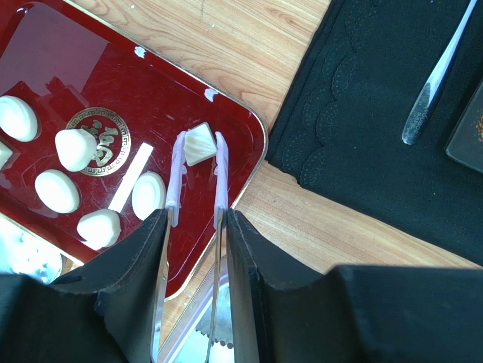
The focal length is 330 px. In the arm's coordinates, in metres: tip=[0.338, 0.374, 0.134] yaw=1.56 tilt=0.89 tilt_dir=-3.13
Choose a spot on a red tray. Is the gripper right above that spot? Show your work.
Red tray: at (44, 54)
Spot straight below the gripper: (200, 203)
Gap right in the picture ≈ -0.125 m
Gap up in the picture ≈ 0.120 m
Picture right, in the arm's axes = (cos(yaw), sin(yaw)) = (cos(1.56), sin(1.56)) = (0.011, 1.000)
Picture up, in the arm's axes = (-sin(yaw), cos(yaw)) = (-1.000, 0.011)
Move = gap right × picture right + gap up × picture up = -0.125 × (0.011, 1.000) + 0.120 × (-1.000, 0.011) = (-0.121, -0.124) m
Target = tip + move = (0.338, 0.374) + (-0.121, -0.124) = (0.217, 0.250) m
Distance to move = √((-0.121)² + (-0.124)²) = 0.173 m
Lined up (within 0.02 m)? 0.173 ≥ 0.02, so no
